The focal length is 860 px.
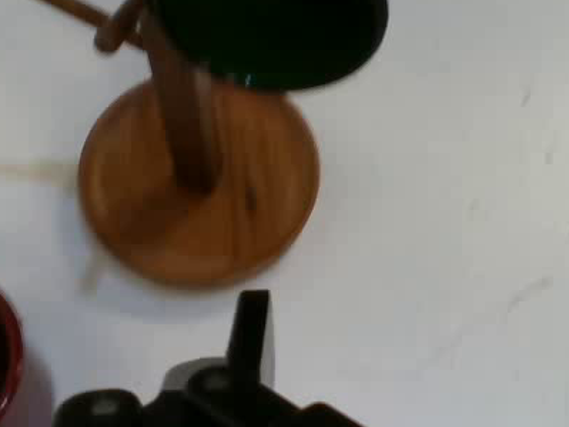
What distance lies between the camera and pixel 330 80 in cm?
35.0

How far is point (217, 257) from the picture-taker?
534mm

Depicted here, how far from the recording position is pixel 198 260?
1.750 feet

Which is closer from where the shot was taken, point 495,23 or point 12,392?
point 12,392

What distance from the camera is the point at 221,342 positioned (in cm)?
51.9

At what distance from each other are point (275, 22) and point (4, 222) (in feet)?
0.938

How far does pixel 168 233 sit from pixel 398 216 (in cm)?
14.6

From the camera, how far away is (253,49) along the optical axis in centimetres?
35.5

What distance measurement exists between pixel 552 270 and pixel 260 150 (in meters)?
0.199

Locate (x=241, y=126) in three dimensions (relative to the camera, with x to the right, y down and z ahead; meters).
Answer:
(-0.029, -0.058, 0.574)

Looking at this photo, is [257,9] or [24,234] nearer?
[257,9]

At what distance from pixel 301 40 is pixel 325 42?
11 mm

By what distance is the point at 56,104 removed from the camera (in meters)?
0.599

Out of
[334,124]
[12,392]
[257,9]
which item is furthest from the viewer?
[334,124]

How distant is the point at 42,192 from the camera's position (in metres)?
0.567

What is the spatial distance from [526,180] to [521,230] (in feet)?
0.121

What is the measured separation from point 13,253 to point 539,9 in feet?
1.324

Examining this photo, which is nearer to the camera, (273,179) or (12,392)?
(12,392)

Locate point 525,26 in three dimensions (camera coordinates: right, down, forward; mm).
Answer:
(175, -136, 617)

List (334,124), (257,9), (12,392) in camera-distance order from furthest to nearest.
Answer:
(334,124)
(12,392)
(257,9)

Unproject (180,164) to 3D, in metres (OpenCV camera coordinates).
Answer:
(-0.064, -0.030, 0.532)

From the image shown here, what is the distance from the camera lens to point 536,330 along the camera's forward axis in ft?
1.689

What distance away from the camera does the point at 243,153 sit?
566 mm
